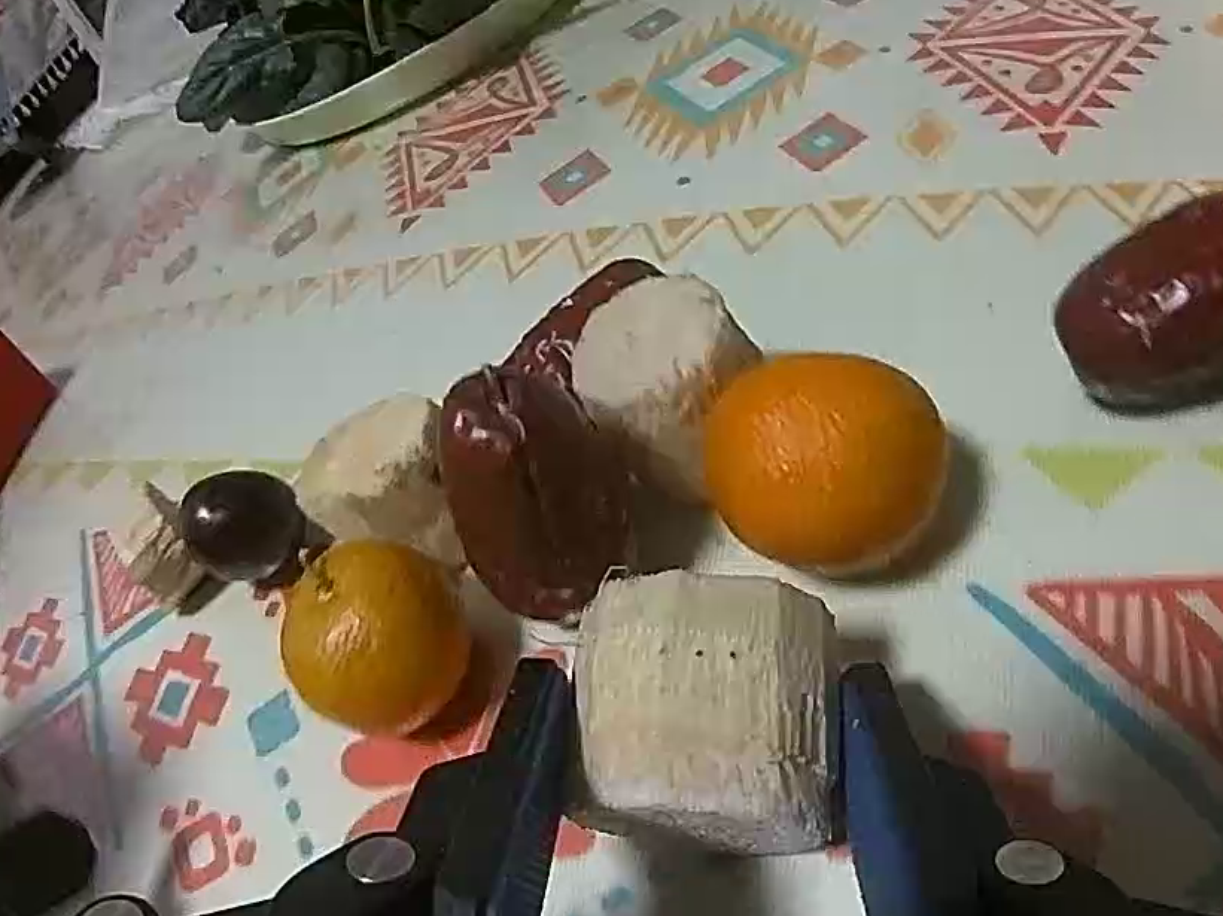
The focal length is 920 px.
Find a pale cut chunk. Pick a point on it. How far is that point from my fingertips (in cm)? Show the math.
Where the fingertips would meet: at (699, 700), depth ≈ 12.9 cm
Pale cut chunk: at (702, 681), depth ≈ 10.5 cm
Forward = object depth - fingertip depth = 10.5 - 12.9 = -2.4 cm
Right of the fingertips ≈ 0.0 cm
Down from the fingertips ≈ -0.9 cm
Distance = √(forward² + right² + down²) = √((-2.4)² + 0.0² + (-0.9)²) = 2.6 cm
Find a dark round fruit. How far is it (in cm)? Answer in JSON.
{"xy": [239, 520], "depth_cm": 17.6}
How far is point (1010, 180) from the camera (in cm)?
18.9
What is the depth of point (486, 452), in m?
0.126
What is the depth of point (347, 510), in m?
0.161
